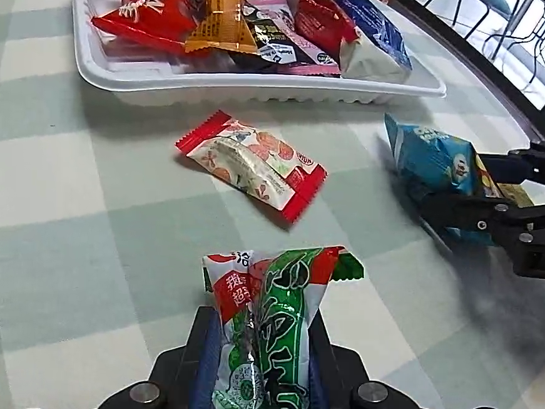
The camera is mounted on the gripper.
- Suppose scene points in front of the lens get negative z values. Which object's z is the maximum of the two, the red-and-white candy pack at pixel [249, 165] or the green snack pack at pixel [269, 352]?
- The green snack pack
- If they were matching objects, which would take up fewer pixels in this wrist-camera shot, the red-and-white candy pack at pixel [249, 165] or the green snack pack at pixel [269, 352]?
- The red-and-white candy pack
